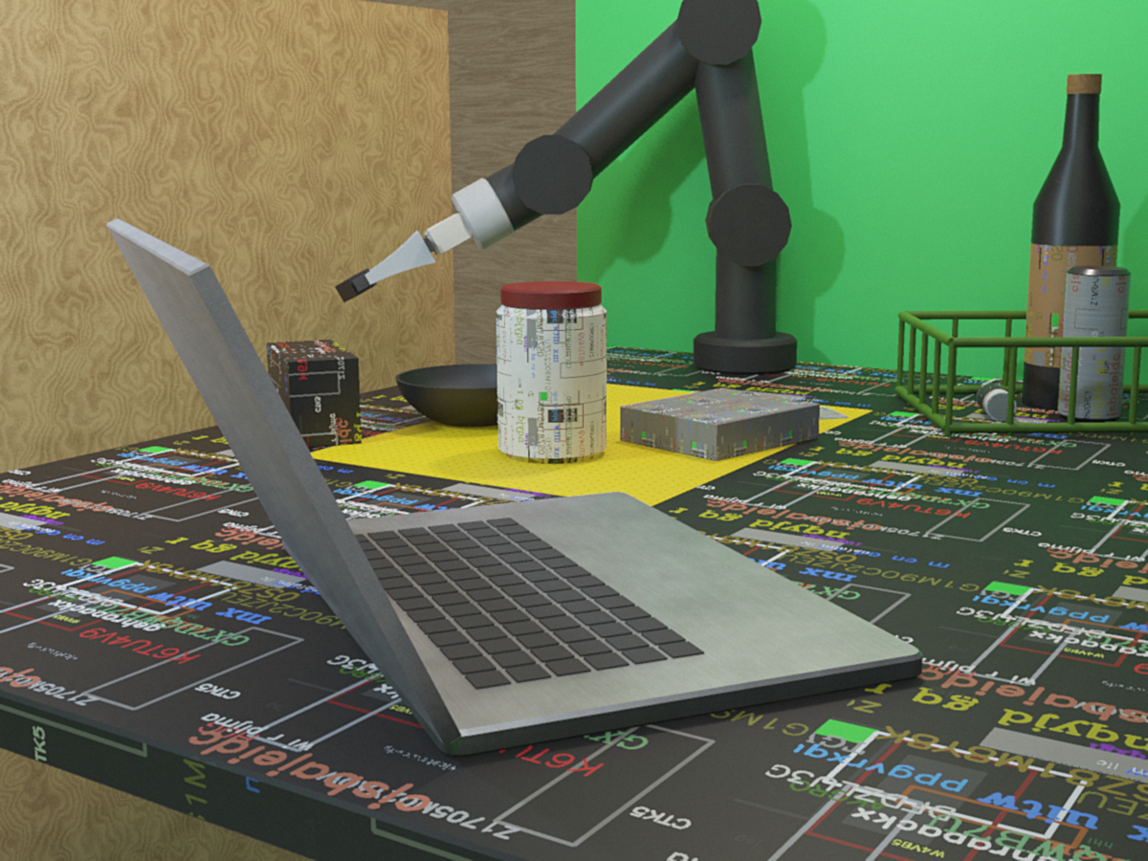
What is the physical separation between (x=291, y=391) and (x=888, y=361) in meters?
0.70

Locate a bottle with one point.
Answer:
(1068, 233)

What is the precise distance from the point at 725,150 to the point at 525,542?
0.77 metres

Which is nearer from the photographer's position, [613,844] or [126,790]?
[613,844]

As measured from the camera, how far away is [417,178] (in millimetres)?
1790

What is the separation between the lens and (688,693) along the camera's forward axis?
61.4 centimetres

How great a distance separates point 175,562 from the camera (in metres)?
0.85

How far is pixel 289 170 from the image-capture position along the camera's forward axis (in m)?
1.60

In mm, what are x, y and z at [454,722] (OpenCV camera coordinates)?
(-48, 117, 572)

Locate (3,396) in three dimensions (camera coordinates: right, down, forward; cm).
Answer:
(-52.9, -3.1, 132.3)

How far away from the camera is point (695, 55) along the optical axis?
146.0 centimetres

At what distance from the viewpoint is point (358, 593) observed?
56.3 centimetres

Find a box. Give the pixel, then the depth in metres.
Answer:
[719, 423], 1.104 metres

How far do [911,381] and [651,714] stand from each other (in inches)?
31.50

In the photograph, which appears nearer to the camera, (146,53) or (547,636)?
(547,636)

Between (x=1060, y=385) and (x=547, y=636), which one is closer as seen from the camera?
(x=547, y=636)

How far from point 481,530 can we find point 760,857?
400mm

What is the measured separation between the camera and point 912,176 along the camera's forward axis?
1.50 metres

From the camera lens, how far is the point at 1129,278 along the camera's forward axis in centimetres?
123.0
